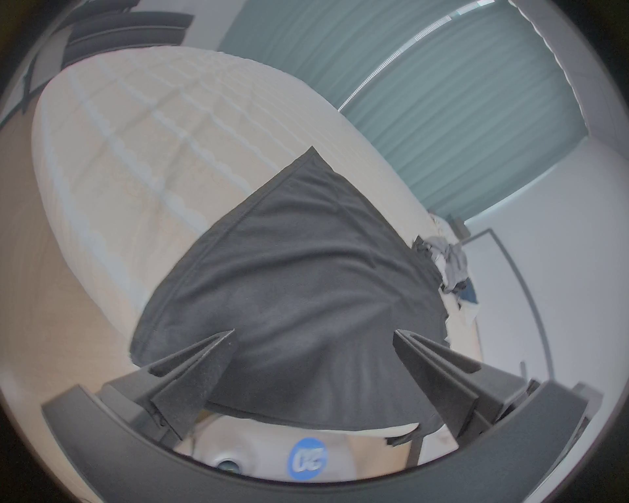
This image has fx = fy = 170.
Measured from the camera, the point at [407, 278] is 360 mm away.
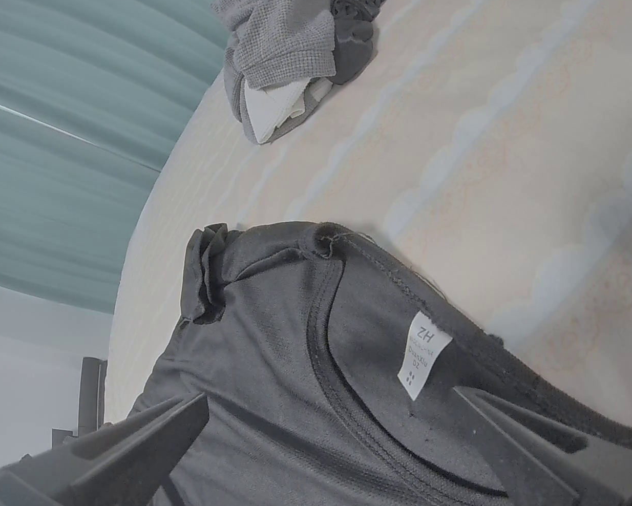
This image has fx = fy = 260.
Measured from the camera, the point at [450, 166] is 121 mm away.
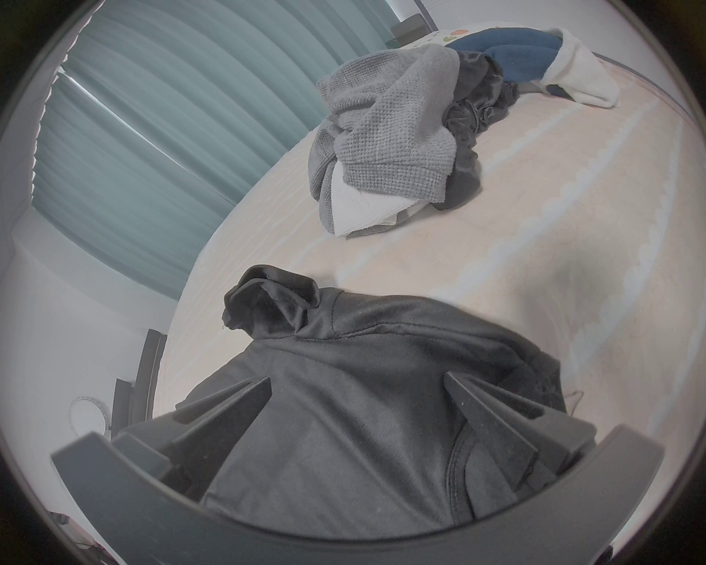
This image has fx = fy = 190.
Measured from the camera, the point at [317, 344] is 145 mm away.
